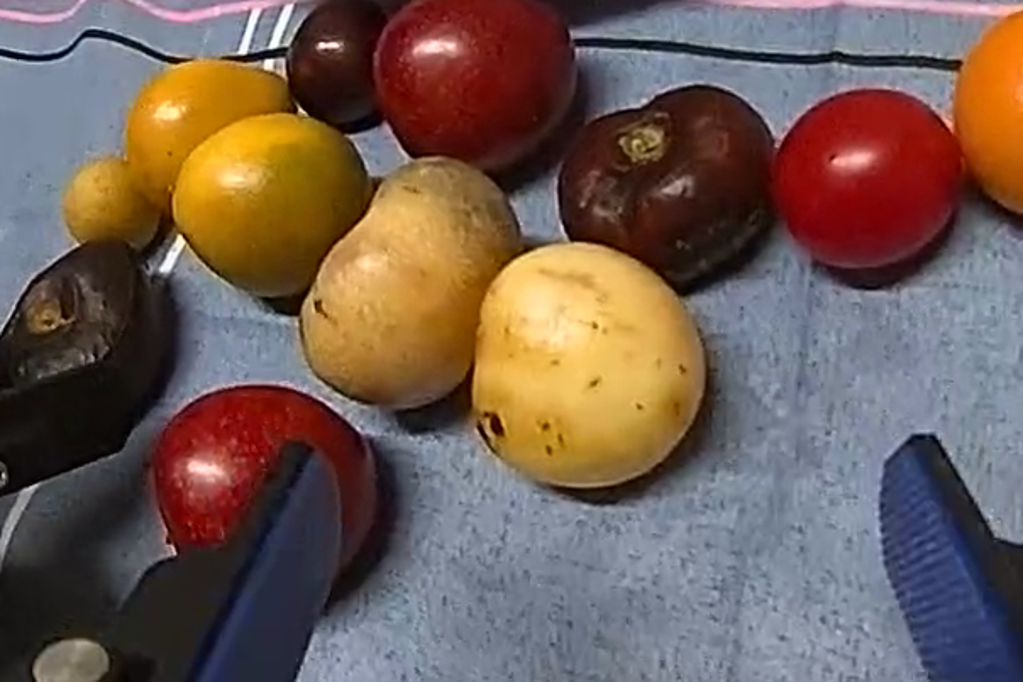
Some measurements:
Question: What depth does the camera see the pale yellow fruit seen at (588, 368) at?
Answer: Maybe 15.2 centimetres.

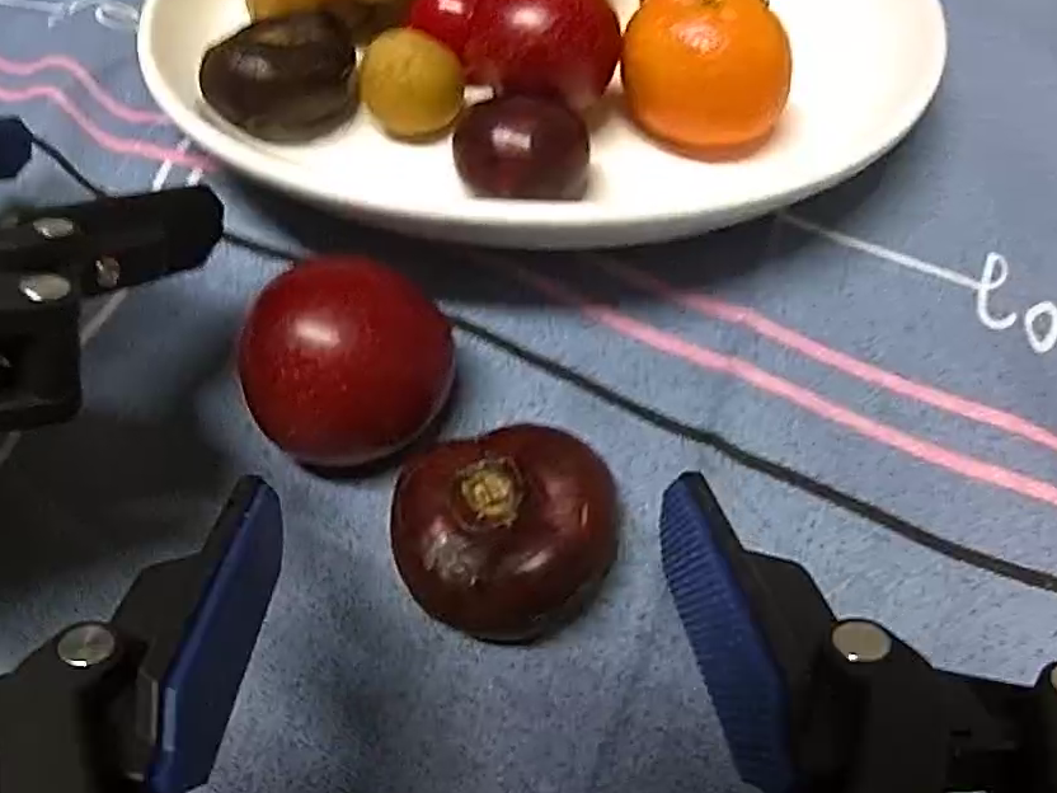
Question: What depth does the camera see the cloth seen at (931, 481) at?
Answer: Maybe 14.1 centimetres.

